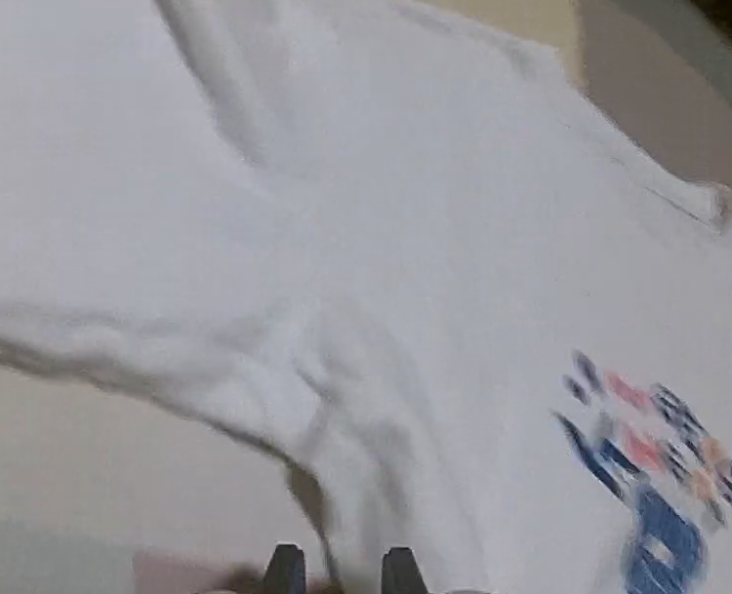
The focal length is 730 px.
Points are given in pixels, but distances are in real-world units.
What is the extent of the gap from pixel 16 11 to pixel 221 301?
10.0 centimetres

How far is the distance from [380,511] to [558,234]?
14.3cm

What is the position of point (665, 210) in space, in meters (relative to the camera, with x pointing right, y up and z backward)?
(0.150, 0.047, -0.344)

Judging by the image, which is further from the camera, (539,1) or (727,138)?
(727,138)

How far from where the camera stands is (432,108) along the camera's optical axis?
0.258 meters

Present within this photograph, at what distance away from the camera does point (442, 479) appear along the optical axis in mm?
203

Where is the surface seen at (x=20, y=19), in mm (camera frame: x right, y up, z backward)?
(-92, 78, -171)

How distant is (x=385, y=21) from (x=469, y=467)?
0.163 m

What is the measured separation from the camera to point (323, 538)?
17.4cm

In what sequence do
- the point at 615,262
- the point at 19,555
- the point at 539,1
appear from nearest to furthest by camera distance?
the point at 19,555 → the point at 615,262 → the point at 539,1

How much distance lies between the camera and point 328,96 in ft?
0.750

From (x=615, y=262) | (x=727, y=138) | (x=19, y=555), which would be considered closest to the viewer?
(x=19, y=555)

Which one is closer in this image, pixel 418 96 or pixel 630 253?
pixel 418 96

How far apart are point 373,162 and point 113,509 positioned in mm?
135

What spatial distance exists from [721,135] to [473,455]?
356mm

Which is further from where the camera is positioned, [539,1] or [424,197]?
[539,1]

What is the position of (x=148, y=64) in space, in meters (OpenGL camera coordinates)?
(-0.060, 0.066, -0.191)

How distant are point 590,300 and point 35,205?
8.15 inches

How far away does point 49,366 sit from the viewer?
0.494ft

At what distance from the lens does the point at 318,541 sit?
0.569 feet

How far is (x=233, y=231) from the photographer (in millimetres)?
189

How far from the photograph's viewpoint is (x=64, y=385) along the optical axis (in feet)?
0.495

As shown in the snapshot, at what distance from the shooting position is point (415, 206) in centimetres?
23.5
